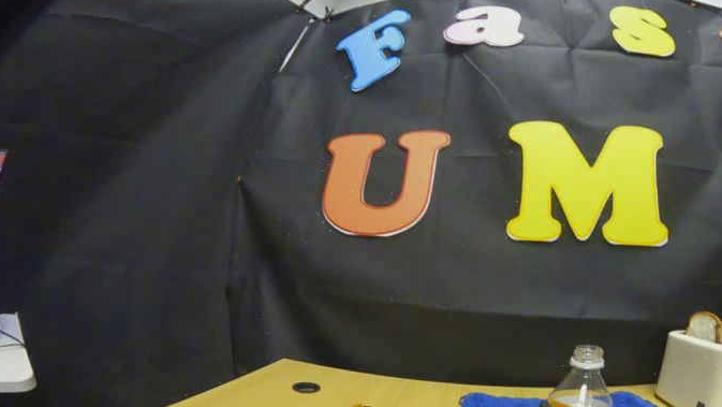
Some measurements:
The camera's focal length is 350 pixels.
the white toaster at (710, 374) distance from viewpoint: 8.8 inches
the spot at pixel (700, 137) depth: 17.3 inches
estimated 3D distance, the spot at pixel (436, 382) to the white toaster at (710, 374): 19.7 inches
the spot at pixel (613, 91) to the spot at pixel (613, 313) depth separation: 4.4 inches
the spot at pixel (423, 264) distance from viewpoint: 24.5 inches
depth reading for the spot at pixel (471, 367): 21.2 inches
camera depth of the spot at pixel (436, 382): 21.7 inches
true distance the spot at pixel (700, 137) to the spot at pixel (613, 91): 9.0 inches
